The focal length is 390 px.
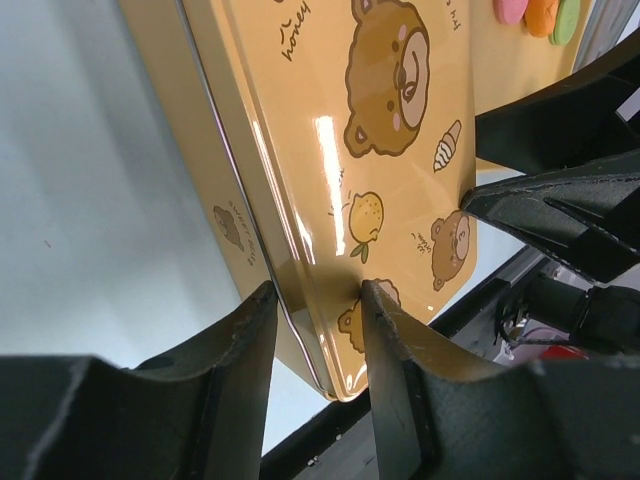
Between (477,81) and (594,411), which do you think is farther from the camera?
(477,81)

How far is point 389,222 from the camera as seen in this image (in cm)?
15.1

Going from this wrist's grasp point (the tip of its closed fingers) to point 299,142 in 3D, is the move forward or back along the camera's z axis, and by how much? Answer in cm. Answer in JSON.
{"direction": "back", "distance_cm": 3.8}

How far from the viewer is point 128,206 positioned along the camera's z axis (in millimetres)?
139

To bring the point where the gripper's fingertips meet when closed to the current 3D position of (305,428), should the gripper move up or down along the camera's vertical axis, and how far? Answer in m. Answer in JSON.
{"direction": "down", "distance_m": 0.114}

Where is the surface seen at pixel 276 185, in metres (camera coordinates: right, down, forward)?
(-0.013, -0.016, 0.111)

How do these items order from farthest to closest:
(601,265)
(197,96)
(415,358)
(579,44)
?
(579,44) → (601,265) → (197,96) → (415,358)

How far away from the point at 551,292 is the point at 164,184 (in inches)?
20.13

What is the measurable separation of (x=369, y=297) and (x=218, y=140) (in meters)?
0.068

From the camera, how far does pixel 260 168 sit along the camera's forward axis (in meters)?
0.109

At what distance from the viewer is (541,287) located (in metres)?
0.513

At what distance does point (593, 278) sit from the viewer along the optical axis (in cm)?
18.8

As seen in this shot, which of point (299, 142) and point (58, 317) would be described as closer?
point (299, 142)

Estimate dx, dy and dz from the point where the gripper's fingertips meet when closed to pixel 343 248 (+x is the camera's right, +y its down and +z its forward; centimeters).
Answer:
(0.9, -1.6, -1.3)

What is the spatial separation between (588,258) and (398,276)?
10.0 centimetres

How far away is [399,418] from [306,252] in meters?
0.061

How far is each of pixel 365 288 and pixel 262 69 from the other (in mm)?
77

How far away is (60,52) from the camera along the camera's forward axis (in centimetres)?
11.2

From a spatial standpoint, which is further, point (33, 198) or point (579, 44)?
point (579, 44)

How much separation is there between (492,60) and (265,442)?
1.007 ft

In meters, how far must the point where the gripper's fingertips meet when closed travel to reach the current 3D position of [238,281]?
0.044

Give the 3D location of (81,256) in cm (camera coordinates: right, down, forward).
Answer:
(-8.3, 0.5, 13.4)

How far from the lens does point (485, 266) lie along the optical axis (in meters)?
0.417

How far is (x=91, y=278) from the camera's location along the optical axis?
0.453 feet

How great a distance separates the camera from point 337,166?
0.124m

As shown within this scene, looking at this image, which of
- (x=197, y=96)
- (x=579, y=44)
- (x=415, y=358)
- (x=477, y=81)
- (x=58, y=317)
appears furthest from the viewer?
(x=579, y=44)

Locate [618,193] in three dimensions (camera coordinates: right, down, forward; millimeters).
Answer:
(127, -21, 167)
